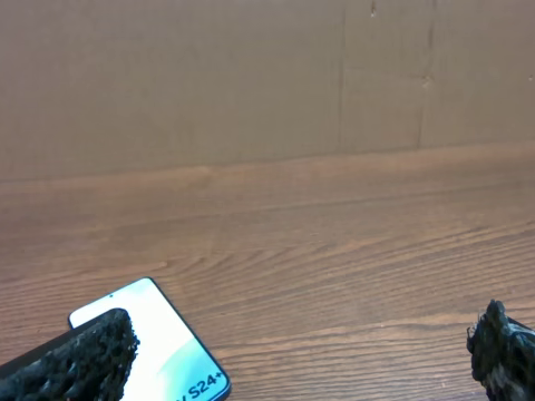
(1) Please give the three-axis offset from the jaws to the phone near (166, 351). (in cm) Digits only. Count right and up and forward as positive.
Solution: -11.0, -15.4, 12.7
